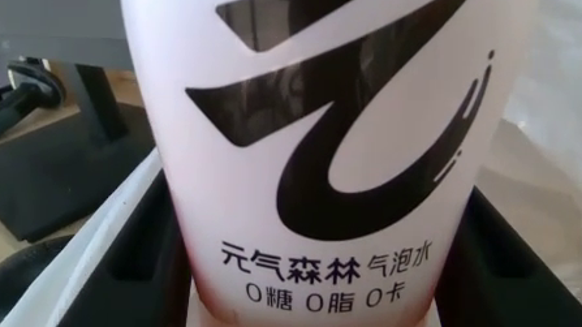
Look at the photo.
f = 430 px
Q1. Depth comparison between the point at (451, 48) and the point at (177, 192): which is farther?
A1. My answer is the point at (177, 192).

Q2. Can you tell me whether the point at (537, 196) or the point at (182, 206) is closer to the camera?
A2. The point at (182, 206) is closer.

Q3. Does the bottle at (331, 129) sit beyond the 4.2cm mark from the camera? Yes or no?
A3. Yes

Q4. Tell me how far into the scene the point at (244, 293) sits, measured from the camera. Round it.
A4. The point at (244, 293) sits about 8cm away.

Q5. camera to the point at (0, 184) distance pls
Round it.
A5. 35cm.

Q6. From where this photo was taken, how far away is the point at (42, 254)? Round it.
A6. Maybe 21cm.

